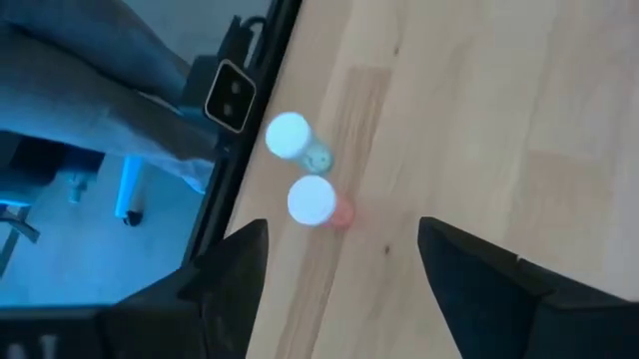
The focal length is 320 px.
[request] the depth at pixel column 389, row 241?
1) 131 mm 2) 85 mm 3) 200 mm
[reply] 3
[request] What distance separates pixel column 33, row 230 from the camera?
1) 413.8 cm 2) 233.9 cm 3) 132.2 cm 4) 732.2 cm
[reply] 3
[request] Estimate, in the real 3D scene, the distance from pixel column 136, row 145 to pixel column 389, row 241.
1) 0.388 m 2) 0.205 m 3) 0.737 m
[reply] 3
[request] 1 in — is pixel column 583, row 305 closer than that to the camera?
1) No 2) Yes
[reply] 1
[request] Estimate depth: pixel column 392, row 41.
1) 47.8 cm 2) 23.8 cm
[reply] 2
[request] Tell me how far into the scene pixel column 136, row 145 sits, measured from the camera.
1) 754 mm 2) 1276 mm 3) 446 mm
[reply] 1
